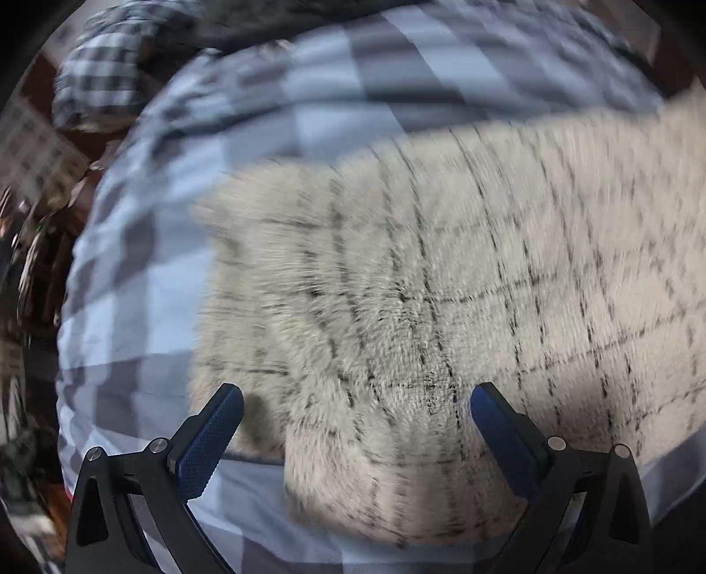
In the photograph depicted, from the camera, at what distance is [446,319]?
11.7 cm

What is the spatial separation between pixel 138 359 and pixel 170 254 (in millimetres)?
98

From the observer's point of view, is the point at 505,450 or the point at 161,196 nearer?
the point at 505,450

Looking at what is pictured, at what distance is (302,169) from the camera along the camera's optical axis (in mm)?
152

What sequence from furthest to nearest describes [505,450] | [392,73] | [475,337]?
[392,73], [475,337], [505,450]

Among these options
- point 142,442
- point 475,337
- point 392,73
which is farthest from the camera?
point 392,73

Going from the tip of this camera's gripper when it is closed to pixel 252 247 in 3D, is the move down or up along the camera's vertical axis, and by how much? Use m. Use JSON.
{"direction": "up", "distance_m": 0.068}

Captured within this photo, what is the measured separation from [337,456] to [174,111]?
49.4 cm

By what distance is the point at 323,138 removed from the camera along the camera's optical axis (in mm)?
176

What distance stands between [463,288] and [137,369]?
252 millimetres

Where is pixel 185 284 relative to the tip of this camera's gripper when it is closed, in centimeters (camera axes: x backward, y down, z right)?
(-5.3, -5.1, -13.7)

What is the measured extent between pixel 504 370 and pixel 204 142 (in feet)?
1.146

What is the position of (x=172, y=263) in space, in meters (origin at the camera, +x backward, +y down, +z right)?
(-0.193, -0.036, -0.160)

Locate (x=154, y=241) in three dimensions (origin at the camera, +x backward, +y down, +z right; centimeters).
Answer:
(-20.7, -6.3, -20.2)

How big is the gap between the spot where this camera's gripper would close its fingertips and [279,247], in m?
0.079

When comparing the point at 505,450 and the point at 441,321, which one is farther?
the point at 441,321

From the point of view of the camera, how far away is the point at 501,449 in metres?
0.077

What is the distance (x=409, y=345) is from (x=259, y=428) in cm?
8.5

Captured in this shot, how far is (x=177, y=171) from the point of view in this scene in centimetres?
23.1

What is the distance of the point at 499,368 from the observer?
0.108 meters

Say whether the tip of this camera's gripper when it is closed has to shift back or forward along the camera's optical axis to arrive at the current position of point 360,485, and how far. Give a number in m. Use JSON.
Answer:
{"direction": "back", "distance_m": 0.025}

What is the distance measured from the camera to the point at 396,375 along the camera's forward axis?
0.381ft

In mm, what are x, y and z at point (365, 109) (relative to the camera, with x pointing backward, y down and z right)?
(-180, -159, 6)

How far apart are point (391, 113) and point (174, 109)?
369mm

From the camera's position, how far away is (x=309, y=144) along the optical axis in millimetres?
177

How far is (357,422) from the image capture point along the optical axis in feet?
0.374

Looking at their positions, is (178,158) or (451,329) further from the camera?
(178,158)
